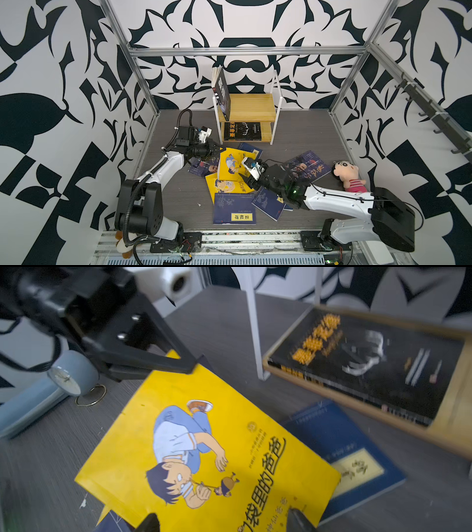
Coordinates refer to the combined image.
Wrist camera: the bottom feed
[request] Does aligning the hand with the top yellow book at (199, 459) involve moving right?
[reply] Nope.
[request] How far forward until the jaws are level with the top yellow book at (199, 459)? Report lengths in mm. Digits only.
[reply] 71
